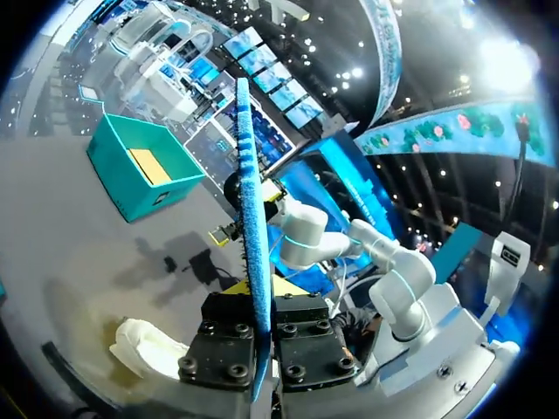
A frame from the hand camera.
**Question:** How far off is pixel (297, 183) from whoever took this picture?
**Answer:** 95.9 inches.

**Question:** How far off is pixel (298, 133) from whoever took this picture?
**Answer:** 250.8 inches.

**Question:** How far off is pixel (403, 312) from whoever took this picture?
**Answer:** 12.9 inches.

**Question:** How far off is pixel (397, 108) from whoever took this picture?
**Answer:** 147.8 inches.

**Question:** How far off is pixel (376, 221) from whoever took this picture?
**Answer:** 101.0 inches.

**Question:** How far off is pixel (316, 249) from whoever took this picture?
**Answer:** 19.7 inches.

